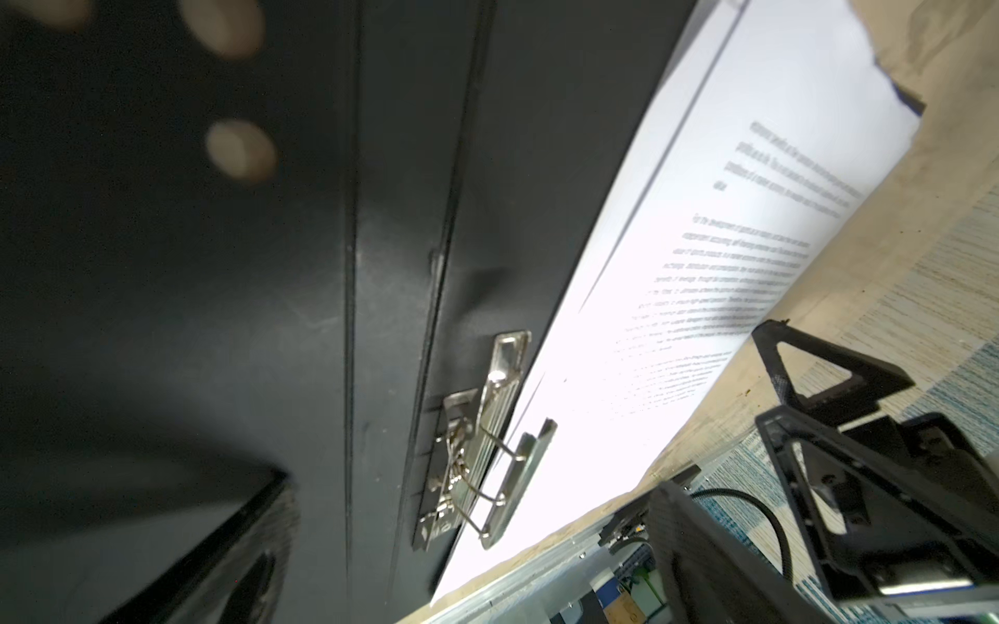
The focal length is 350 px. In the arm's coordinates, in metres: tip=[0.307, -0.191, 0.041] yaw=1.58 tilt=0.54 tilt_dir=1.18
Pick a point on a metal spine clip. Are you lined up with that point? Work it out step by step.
Metal spine clip: pixel (473, 421)
Spot straight below the gripper: (440, 423)
Error right in the image ≈ 0.011 m
Error up in the image ≈ -0.007 m
Image right, in the arm's axes = (cos(yaw), sin(yaw)) = (cos(1.58), sin(1.58)) = (-0.009, 1.000)
Image up, in the arm's axes = (-sin(yaw), cos(yaw)) = (-1.000, -0.009)
Move = error right × image right + error up × image up = 0.011 × (-0.009, 1.000) + (-0.007) × (-1.000, -0.009) = (0.007, 0.011) m
New position = tip + move = (0.307, -0.191) + (0.007, 0.011) = (0.314, -0.180) m
Length of the move = √(0.007² + 0.011²) = 0.013 m
Lined up (within 0.02 m)? 0.013 < 0.02, so yes
